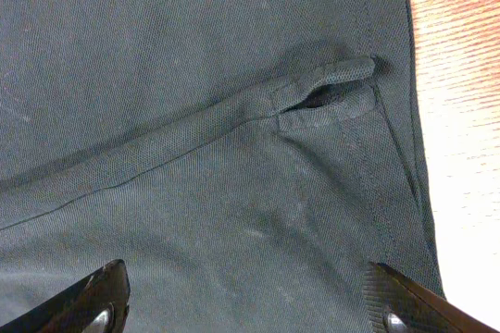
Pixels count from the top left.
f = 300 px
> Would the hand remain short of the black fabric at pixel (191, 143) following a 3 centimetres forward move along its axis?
yes
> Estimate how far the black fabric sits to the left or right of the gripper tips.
For the black fabric: 3.0 centimetres to the left.
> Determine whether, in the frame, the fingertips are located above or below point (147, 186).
The fingertips appear below point (147, 186) in the frame.
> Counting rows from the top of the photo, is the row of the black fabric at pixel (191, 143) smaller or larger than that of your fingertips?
The row number is smaller for the black fabric at pixel (191, 143).
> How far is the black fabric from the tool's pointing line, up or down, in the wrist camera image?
Roughly 2.1 centimetres up.
